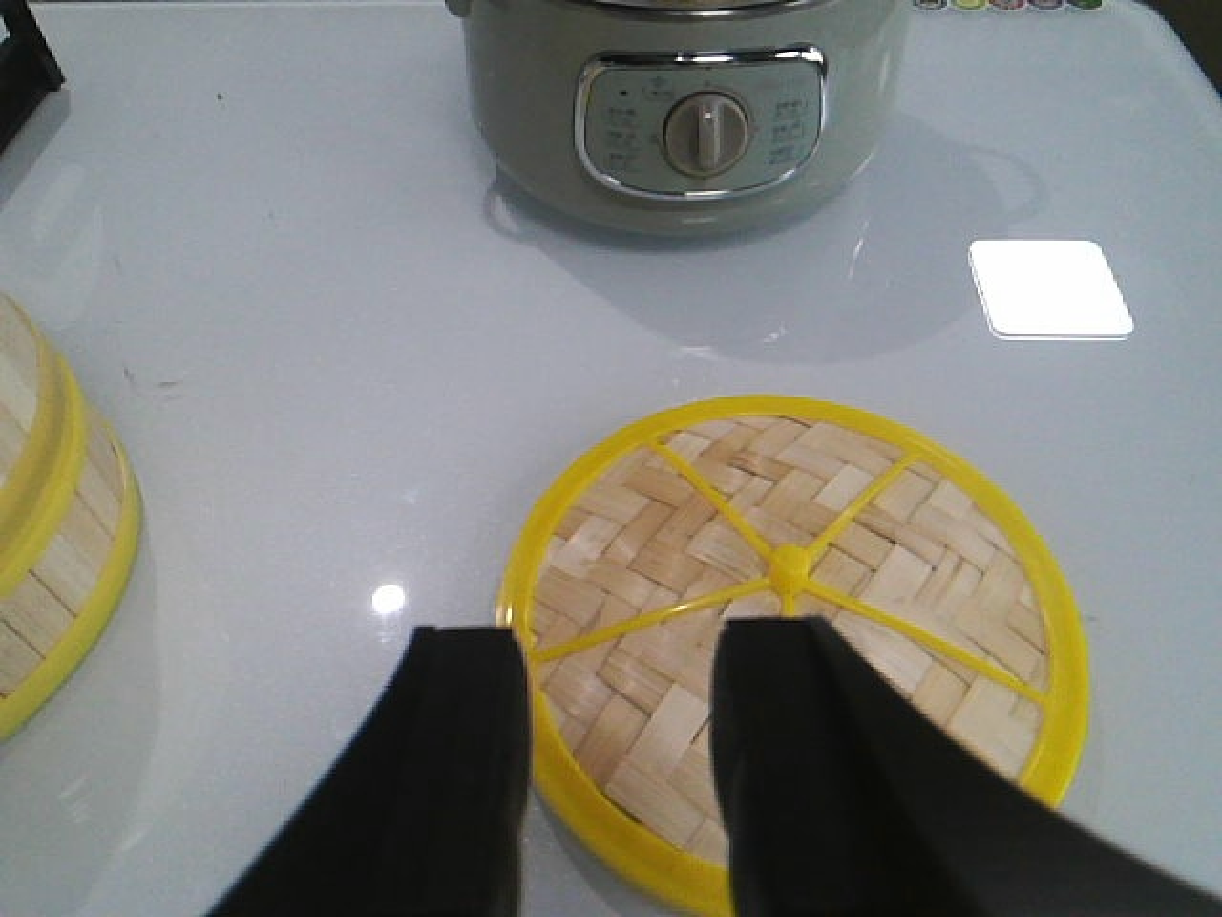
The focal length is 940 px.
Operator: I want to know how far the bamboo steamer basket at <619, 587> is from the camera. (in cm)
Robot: It's 35.4 centimeters away.
